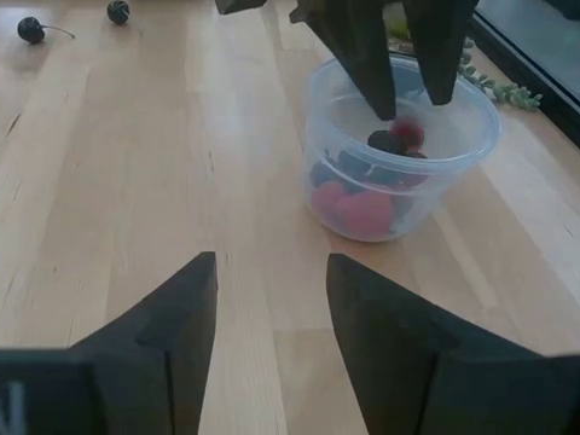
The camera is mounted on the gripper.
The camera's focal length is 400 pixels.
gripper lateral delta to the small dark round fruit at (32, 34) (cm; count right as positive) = -21.7
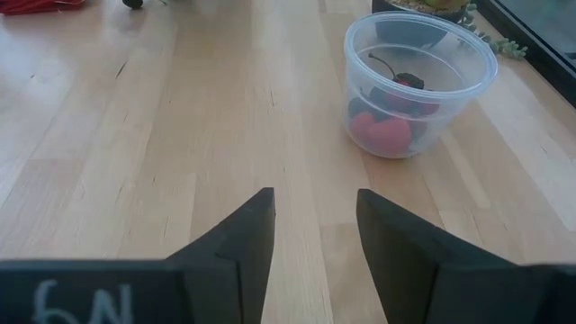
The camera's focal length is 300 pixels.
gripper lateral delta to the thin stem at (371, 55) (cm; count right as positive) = 6.2
